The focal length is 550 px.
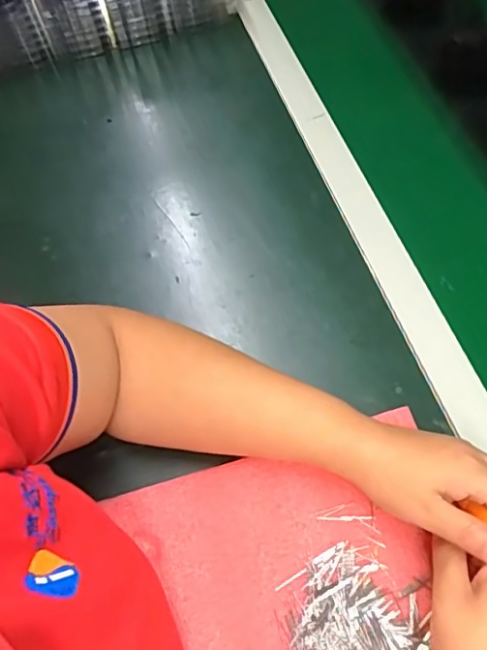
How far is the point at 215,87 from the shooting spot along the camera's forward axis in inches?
25.27

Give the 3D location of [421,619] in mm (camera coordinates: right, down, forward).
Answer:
(123, 201, 376)

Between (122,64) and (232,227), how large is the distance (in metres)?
0.279

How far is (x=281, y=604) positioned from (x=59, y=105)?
57.7 cm

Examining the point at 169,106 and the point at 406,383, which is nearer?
the point at 406,383

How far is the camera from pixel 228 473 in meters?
0.430

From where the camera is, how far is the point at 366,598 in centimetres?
38.3

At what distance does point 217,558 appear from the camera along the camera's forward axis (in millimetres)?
405

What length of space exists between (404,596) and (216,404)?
0.187 metres

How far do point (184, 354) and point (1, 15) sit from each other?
46.6cm

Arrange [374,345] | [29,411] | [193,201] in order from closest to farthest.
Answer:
[29,411], [374,345], [193,201]

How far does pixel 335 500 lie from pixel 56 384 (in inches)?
8.67

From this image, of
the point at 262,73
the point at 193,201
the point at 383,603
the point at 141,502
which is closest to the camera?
the point at 383,603

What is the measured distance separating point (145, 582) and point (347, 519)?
0.159 metres

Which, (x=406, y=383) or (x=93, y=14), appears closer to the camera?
(x=406, y=383)

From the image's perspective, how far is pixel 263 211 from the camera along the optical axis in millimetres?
550

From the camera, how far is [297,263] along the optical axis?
0.525 m

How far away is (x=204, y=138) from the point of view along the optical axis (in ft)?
1.999

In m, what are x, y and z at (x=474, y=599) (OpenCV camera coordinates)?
(0.140, 0.165, 0.328)

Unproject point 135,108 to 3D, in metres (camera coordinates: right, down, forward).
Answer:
(-0.124, -0.251, 0.642)

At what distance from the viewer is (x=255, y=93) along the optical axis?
0.620m

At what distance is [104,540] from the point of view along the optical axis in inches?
12.12

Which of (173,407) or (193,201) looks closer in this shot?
(173,407)
